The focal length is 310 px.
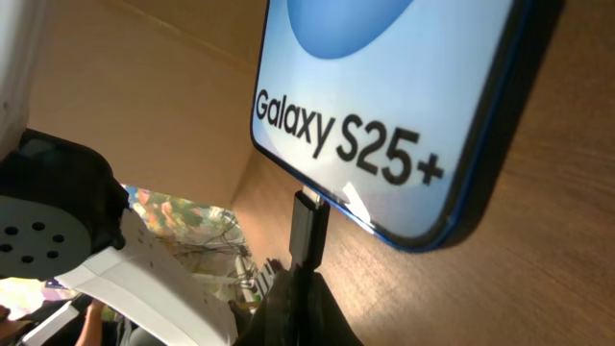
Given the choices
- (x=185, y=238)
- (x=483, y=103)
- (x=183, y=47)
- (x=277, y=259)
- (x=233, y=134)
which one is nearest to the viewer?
(x=483, y=103)

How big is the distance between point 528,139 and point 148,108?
713 millimetres

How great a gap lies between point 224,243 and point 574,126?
8.159ft

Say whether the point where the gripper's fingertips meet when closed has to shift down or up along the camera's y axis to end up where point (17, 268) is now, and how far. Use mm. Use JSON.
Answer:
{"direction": "down", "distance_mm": 29}

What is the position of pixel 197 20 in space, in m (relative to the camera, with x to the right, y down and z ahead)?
(-0.233, -0.329, 0.674)

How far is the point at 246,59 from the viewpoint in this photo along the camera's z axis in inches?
29.77

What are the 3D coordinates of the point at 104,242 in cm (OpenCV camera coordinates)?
(-14.8, 5.2, 22.8)

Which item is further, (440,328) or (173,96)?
(173,96)

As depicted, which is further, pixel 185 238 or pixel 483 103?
pixel 185 238

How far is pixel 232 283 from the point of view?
2.575 meters

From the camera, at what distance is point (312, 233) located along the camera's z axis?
0.086 meters

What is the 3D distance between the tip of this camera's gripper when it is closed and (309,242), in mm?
17

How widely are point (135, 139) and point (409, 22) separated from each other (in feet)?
2.613

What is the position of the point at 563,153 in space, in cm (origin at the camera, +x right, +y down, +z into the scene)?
(22.2, -1.6, 26.4)

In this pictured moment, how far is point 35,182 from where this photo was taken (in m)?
0.195

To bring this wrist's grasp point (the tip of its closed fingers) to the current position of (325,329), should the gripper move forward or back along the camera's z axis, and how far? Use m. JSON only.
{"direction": "back", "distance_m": 0.035}

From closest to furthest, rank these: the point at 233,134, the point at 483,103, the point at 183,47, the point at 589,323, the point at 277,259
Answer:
the point at 483,103 < the point at 589,323 < the point at 277,259 < the point at 183,47 < the point at 233,134

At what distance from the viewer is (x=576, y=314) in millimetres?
229

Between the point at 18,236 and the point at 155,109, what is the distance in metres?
0.576

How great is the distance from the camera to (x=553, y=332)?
0.237 metres

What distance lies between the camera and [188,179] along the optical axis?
826mm

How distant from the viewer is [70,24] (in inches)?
23.28

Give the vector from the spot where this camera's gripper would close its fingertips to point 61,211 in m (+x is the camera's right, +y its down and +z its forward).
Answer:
(-0.153, -0.010, 0.101)

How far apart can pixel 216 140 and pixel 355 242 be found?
1.670 ft

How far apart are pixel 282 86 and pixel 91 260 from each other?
0.236 m

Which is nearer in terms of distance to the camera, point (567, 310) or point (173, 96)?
point (567, 310)

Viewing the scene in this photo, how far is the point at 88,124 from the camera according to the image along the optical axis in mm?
673
